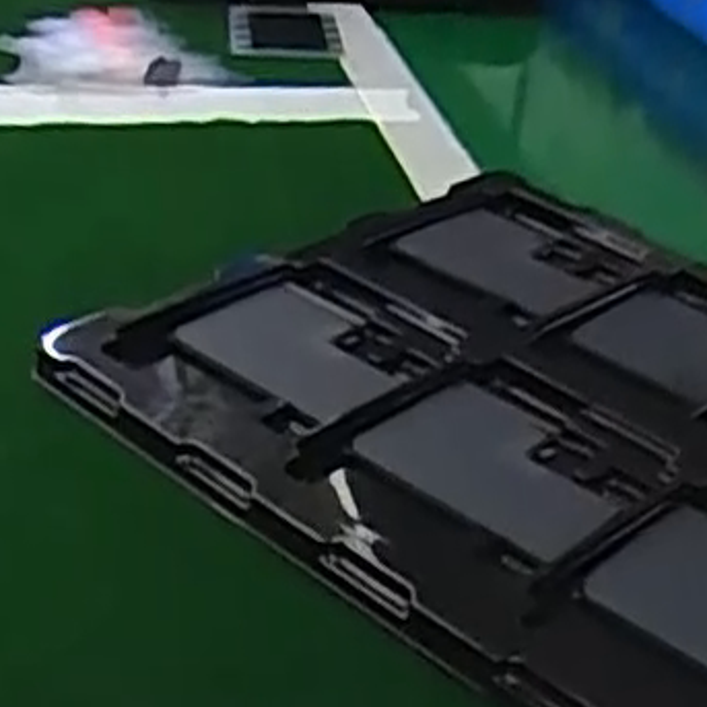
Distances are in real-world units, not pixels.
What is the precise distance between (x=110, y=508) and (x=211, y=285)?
0.141 m

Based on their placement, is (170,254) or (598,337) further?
(170,254)

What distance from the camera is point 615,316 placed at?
0.589 meters

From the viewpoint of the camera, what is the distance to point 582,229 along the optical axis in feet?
2.120

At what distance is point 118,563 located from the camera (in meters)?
0.420

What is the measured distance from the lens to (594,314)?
58.3 cm

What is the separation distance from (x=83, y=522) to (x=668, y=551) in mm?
194

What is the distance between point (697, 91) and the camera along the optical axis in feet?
3.313

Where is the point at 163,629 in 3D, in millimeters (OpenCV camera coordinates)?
(-57, 82, 397)

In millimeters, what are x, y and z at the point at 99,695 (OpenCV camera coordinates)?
(-72, 97, 377)

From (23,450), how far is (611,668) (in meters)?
0.215

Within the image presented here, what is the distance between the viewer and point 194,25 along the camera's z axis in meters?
0.850

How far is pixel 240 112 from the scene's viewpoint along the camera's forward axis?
0.745 meters

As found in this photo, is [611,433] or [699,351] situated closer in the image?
[611,433]

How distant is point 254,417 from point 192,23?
1.421 ft

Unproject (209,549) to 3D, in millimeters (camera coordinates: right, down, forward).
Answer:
(-46, 62, 425)

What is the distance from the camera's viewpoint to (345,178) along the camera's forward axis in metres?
0.684

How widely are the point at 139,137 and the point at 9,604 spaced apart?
368 millimetres

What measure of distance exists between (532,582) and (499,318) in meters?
0.178

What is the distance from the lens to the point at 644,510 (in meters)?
0.461

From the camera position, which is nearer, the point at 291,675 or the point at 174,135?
the point at 291,675

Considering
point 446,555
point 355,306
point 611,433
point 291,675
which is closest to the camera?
point 291,675

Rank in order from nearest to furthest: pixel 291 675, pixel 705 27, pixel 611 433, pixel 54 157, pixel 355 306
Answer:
pixel 291 675
pixel 611 433
pixel 355 306
pixel 54 157
pixel 705 27
